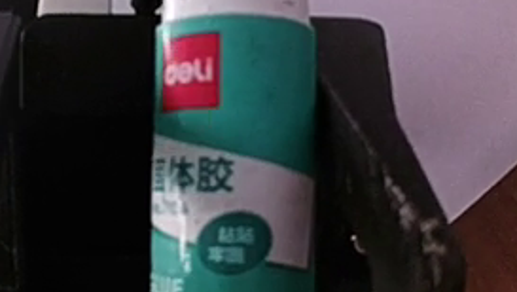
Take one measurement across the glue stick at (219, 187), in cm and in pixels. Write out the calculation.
True size ≈ 2.3 cm
Opposite edges: (152, 187), (313, 188)
Size in the image = sqrt((313 - 152)^2 + (188 - 187)^2) = 161 px
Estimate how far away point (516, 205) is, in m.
0.58
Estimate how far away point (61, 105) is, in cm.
12.2
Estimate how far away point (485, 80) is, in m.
0.67
